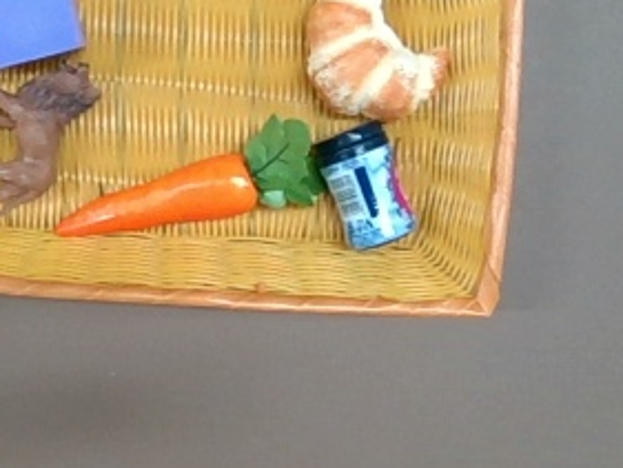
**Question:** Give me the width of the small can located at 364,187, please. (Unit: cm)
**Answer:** Roughly 4.3 cm

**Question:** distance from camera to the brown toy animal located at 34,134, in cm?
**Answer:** Roughly 58.0 cm

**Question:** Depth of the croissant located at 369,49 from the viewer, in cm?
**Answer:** Roughly 54.7 cm

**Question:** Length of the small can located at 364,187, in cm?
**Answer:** Roughly 7.8 cm

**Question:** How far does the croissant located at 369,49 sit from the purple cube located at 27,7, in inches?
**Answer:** Roughly 8.5 in

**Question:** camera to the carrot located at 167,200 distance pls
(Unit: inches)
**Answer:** Roughly 23.0 in

